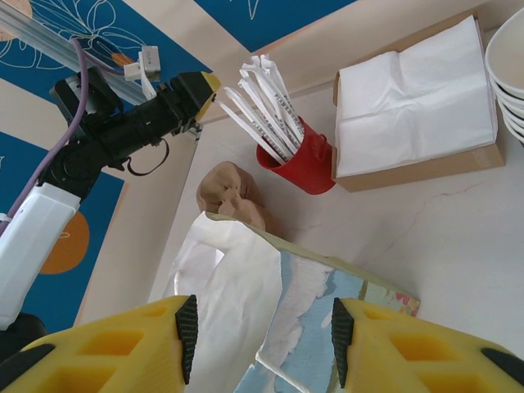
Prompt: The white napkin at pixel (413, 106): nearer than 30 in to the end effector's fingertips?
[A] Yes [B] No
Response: [A] Yes

